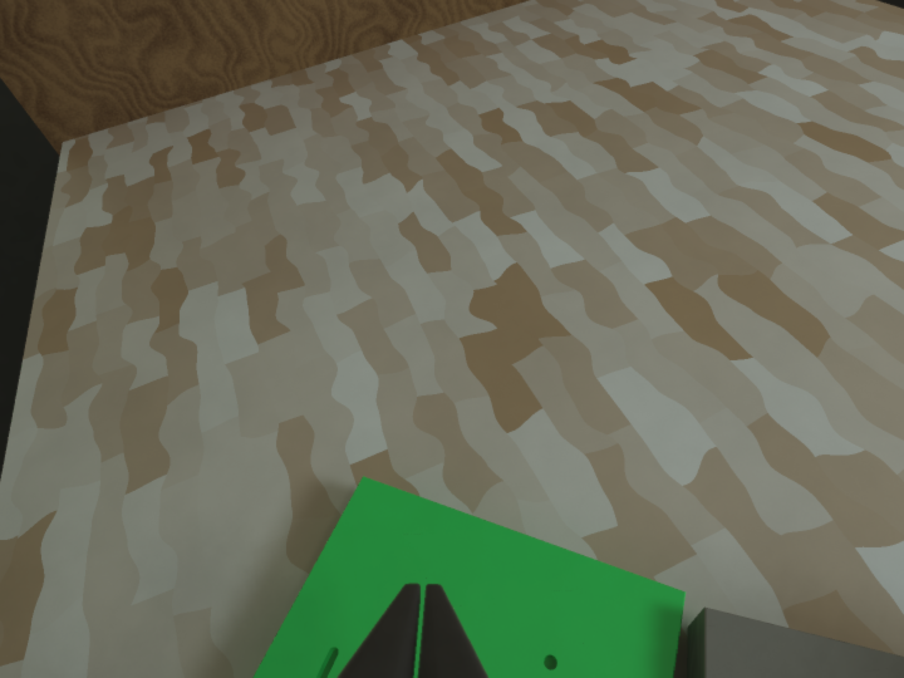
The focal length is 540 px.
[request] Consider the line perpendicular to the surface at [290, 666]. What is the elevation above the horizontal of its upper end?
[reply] around 90 deg
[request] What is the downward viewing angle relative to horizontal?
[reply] around 49 deg
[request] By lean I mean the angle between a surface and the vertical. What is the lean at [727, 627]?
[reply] around 90 deg
